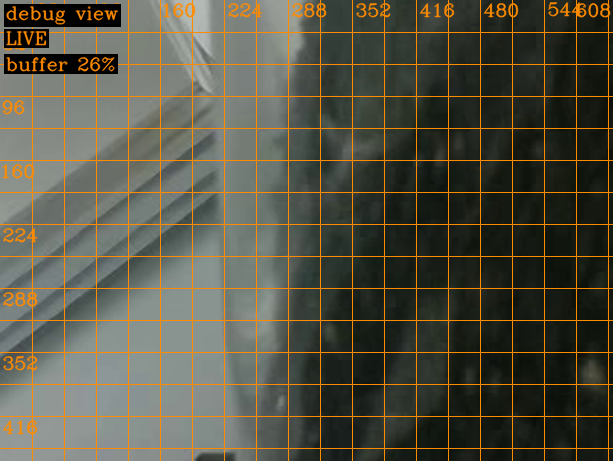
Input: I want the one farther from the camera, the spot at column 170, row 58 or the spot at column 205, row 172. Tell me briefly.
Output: The spot at column 170, row 58, by depth.
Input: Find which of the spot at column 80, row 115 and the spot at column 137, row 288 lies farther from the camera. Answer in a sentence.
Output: The spot at column 80, row 115 lies farther out.
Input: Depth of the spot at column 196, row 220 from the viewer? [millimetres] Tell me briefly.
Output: Close to 982 mm.
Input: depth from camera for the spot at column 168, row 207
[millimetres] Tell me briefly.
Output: Roughly 979 mm.
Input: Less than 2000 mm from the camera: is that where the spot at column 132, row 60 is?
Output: yes
